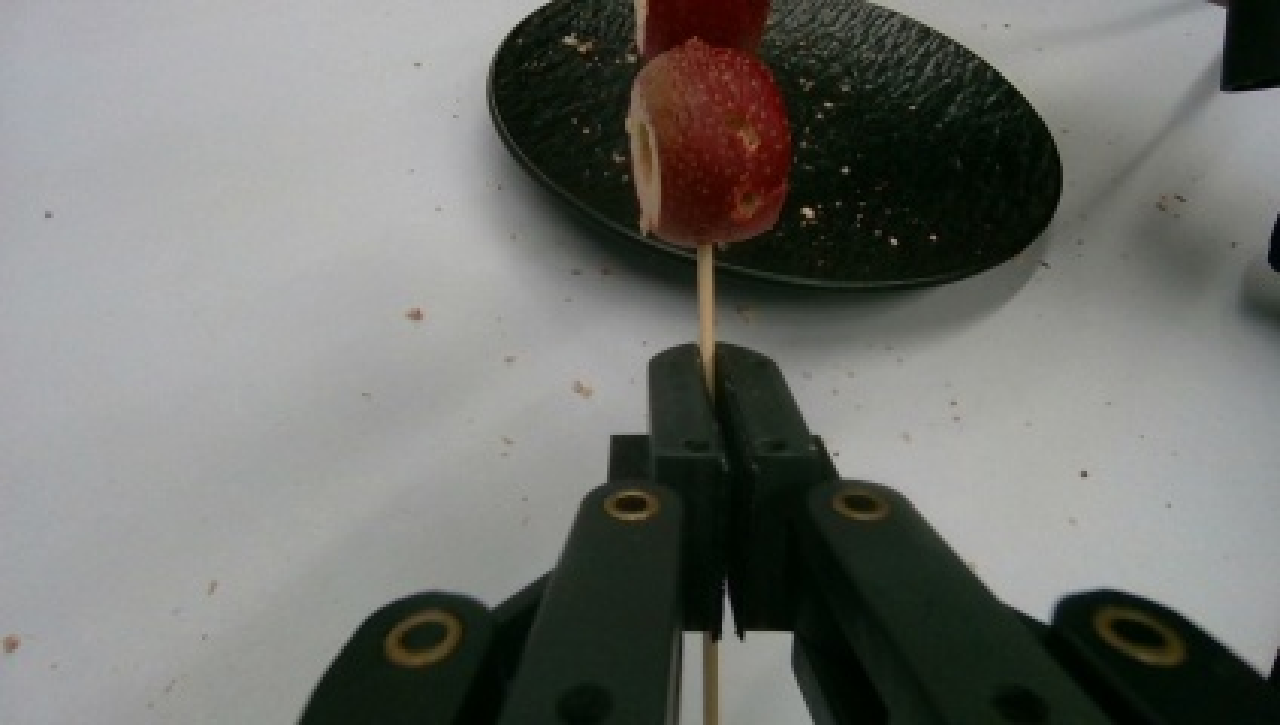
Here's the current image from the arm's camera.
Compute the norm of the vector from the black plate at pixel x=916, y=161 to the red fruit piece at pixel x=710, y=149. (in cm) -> approx 18.5 centimeters
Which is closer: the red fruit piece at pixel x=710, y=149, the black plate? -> The red fruit piece is nearer.
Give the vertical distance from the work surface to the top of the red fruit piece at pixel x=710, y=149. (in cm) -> Its top is 9.8 centimeters up.
